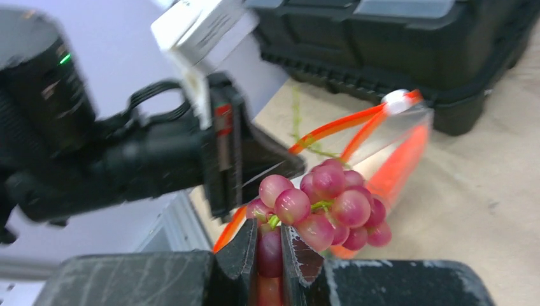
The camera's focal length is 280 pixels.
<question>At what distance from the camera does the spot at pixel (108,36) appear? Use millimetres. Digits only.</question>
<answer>459</answer>
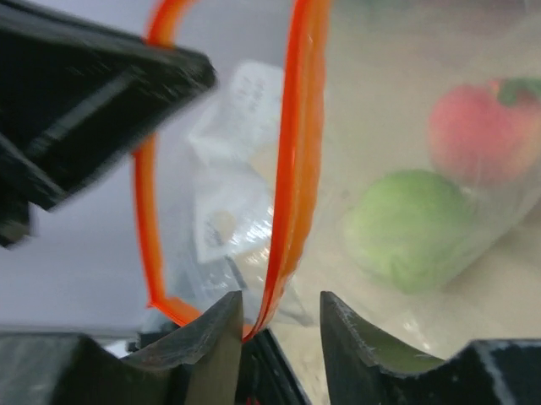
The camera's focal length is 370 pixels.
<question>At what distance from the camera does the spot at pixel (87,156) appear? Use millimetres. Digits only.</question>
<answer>147</answer>
